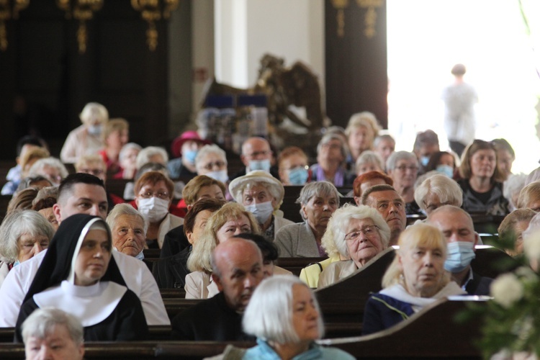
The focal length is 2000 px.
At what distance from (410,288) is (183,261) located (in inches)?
118

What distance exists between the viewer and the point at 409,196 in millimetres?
16302

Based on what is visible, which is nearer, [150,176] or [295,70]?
[150,176]

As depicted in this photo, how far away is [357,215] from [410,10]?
75.2ft

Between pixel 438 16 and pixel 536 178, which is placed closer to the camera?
pixel 536 178

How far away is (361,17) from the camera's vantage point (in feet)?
106

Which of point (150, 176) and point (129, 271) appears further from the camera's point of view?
point (150, 176)

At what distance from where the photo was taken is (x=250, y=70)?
30641mm

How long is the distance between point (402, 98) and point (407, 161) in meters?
17.8

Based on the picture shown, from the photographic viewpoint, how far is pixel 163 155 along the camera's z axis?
20173 millimetres

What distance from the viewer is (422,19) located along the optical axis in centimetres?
3350

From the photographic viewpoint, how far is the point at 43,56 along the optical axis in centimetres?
3334

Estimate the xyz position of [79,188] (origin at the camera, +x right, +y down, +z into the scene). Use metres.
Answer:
(-1.02, 0.04, 10.72)

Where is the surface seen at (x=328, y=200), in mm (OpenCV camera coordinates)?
(380, 133, 12983)

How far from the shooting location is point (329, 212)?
12915mm

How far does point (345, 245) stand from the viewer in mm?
10816

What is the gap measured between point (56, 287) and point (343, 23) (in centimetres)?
2380

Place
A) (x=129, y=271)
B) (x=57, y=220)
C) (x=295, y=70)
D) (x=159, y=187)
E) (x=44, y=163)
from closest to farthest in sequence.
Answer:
1. (x=129, y=271)
2. (x=57, y=220)
3. (x=159, y=187)
4. (x=44, y=163)
5. (x=295, y=70)

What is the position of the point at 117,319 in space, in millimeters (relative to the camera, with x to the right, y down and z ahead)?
(-659, 600, 8635)

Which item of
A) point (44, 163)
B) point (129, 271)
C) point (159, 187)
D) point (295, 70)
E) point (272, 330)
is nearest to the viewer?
point (272, 330)

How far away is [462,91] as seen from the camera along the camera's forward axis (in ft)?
92.7

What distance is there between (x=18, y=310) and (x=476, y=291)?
85.5 inches

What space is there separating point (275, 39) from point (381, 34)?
2424 mm
